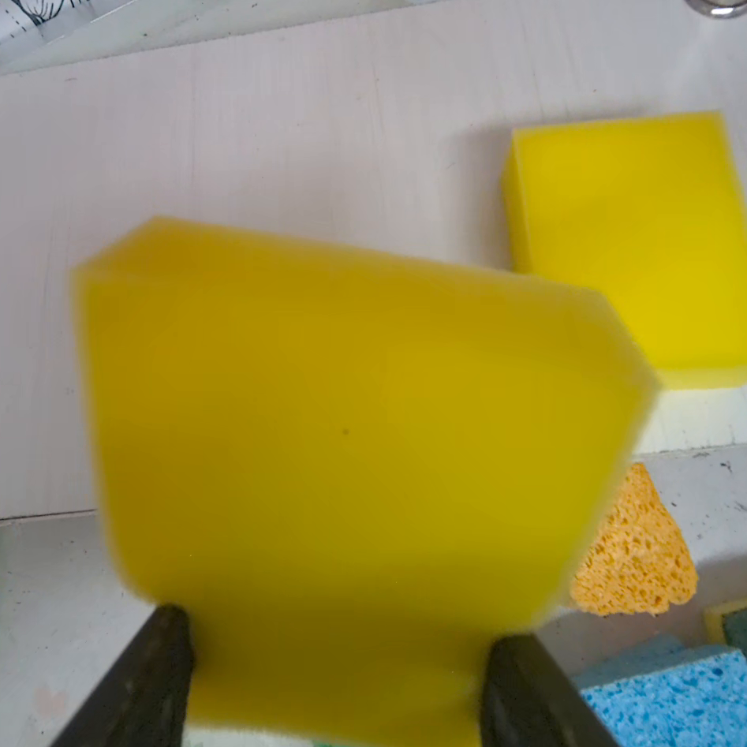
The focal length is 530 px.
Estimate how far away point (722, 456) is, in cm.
23.6
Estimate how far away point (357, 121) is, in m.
0.232
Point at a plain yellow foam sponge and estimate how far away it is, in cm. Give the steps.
Pixel: (367, 424)
Edges: (95, 448), (587, 542)
Size in pixels = sqrt((587 - 95)^2 + (542 - 448)^2) = 501 px
True size ≈ 6.8 cm
Depth = focal length * true size / size in pixels = 530 * 6.8 / 501 = 7.2 cm
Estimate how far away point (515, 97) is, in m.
0.227
